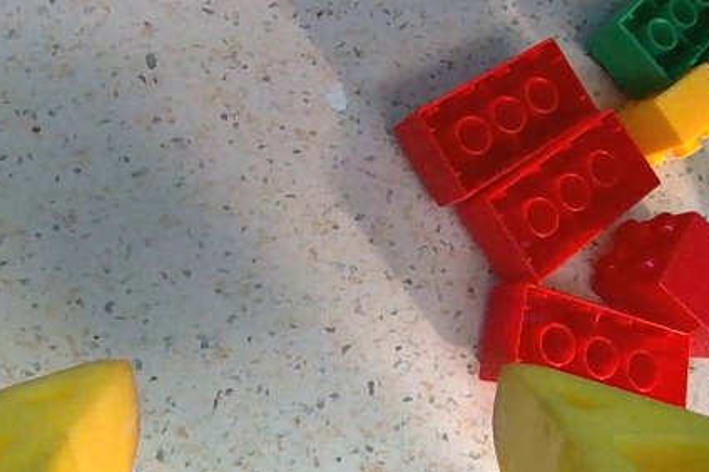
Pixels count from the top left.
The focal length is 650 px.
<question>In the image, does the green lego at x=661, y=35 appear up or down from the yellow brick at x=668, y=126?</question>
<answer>Up</answer>
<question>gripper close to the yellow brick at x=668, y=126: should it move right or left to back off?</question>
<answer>Left</answer>
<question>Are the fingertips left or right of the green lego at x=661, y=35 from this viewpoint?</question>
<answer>Left</answer>
